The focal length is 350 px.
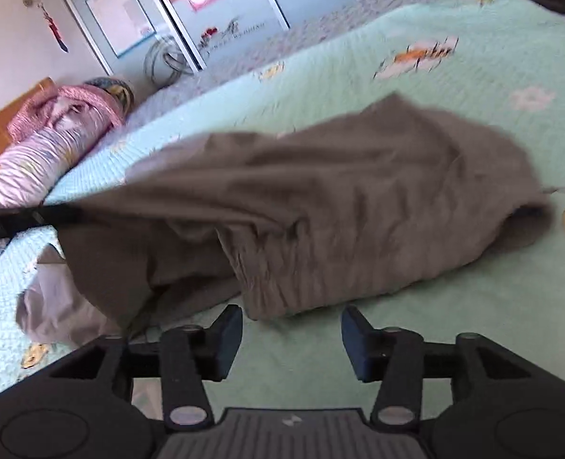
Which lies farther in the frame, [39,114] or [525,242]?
[39,114]

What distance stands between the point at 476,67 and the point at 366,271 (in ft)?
1.214

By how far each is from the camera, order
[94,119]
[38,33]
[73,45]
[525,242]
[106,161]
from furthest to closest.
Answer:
[73,45], [38,33], [94,119], [106,161], [525,242]

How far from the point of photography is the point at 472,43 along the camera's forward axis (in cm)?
44.8

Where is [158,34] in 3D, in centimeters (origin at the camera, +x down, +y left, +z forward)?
(-147.7, 95.6, 227.3)

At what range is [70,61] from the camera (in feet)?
6.759

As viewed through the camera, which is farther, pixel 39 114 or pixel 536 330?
pixel 39 114

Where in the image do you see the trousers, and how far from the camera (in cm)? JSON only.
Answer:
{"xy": [340, 205], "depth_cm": 19.5}

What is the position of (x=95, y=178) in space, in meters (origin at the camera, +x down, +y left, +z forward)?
(-0.144, 0.533, 0.902)

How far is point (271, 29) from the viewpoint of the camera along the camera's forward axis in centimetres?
222.0

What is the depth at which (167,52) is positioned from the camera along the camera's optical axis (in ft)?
7.780

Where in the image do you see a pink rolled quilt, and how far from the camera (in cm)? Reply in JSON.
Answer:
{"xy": [61, 114], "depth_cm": 128.8}

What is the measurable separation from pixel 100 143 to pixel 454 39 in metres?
1.534

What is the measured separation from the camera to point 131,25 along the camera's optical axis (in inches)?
87.53

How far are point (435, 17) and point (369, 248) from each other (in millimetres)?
713

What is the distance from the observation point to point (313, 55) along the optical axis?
795 mm

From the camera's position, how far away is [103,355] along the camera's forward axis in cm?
8.1

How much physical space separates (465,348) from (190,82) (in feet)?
5.236

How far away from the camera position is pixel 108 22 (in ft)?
7.200
